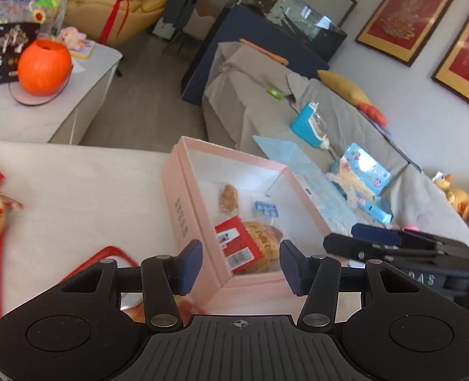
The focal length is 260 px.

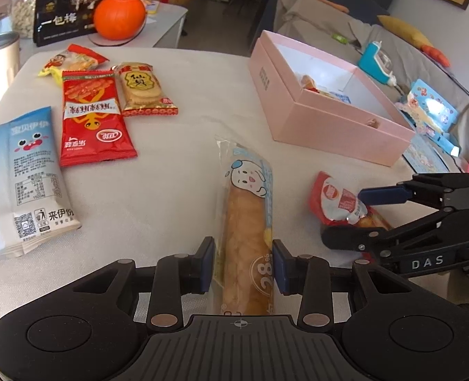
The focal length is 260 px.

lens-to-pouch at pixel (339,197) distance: 20.3 centimeters
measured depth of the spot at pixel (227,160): 16.9 centimeters
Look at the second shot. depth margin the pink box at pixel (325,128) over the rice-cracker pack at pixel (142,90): 3.6 centimeters
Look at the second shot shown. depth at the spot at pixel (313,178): 24.6 centimeters
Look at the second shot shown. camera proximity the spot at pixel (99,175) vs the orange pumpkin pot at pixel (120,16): the spot at pixel (99,175)
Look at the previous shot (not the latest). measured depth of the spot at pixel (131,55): 218.4 centimeters
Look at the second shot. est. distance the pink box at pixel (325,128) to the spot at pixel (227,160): 14.2 centimeters
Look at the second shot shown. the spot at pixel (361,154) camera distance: 29.3 centimeters
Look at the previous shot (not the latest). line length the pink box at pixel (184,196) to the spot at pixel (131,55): 254.0 centimeters
